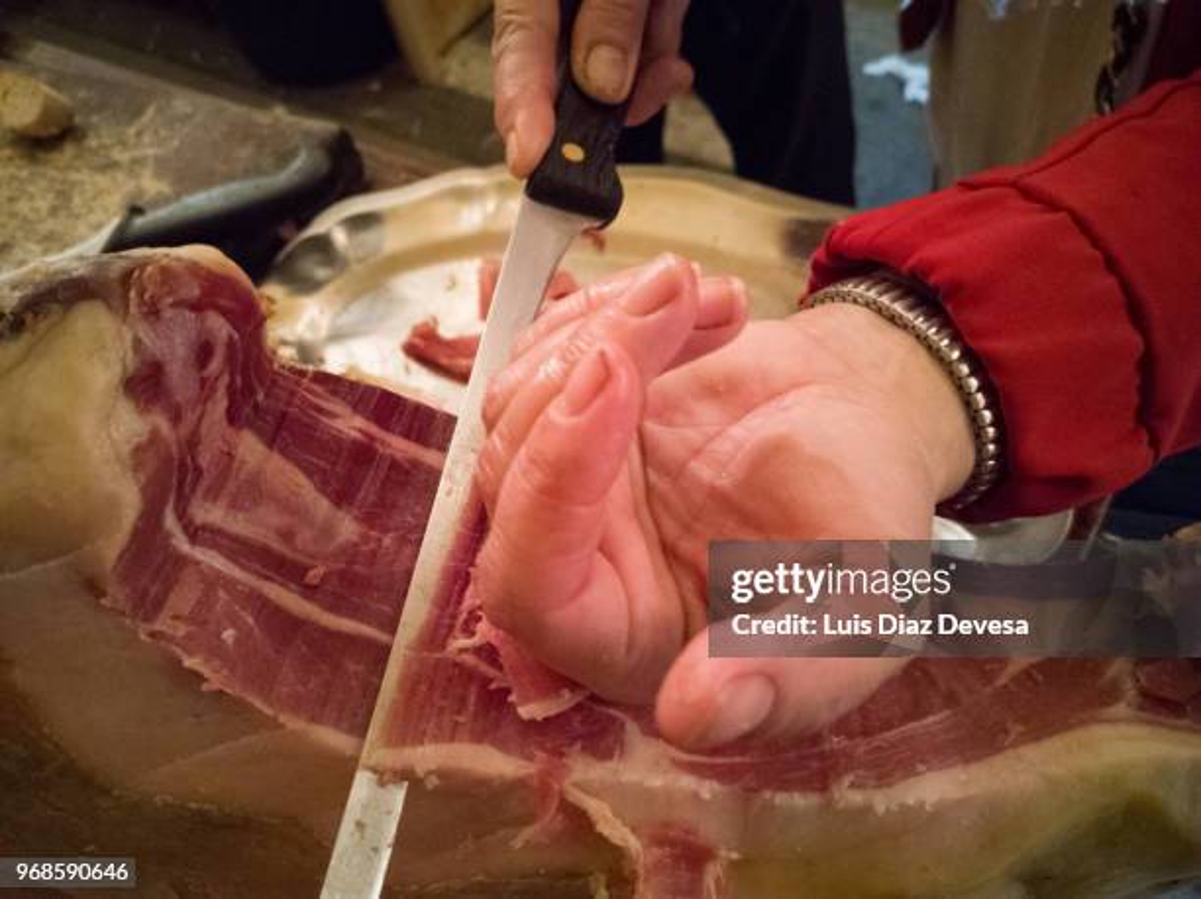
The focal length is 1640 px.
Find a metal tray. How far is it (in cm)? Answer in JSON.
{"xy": [475, 218], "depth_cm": 72.8}
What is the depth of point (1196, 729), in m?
0.484
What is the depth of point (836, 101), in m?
0.850
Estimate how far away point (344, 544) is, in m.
0.485
